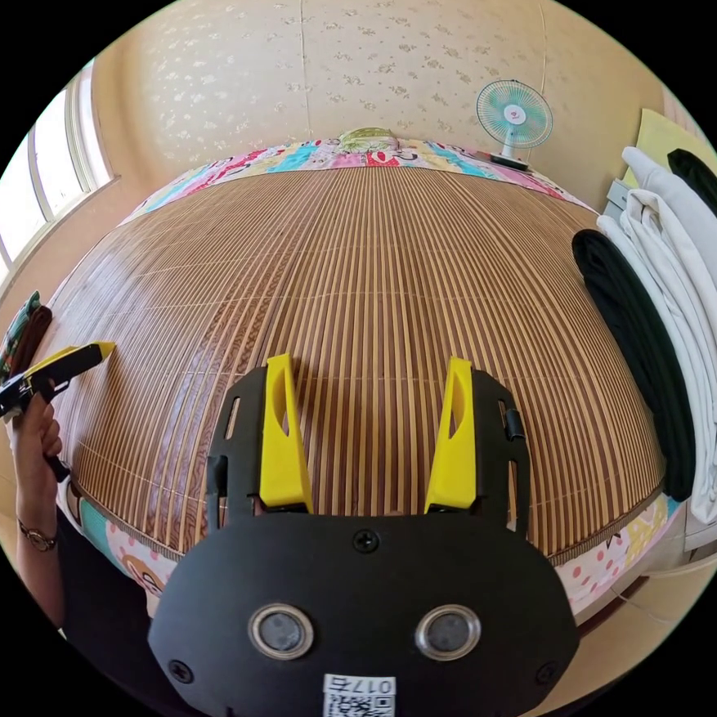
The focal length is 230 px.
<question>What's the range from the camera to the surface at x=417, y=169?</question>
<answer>Its depth is about 51.2 centimeters.</answer>
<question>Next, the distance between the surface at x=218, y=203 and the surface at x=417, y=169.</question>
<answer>approx 53.5 centimeters</answer>
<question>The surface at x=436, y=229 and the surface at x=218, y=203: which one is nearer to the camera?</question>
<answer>I'd say the surface at x=436, y=229.</answer>
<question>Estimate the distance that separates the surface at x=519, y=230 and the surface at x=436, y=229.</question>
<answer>roughly 16.4 centimeters</answer>
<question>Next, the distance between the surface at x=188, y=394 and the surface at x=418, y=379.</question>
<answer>approx 17.8 centimeters</answer>
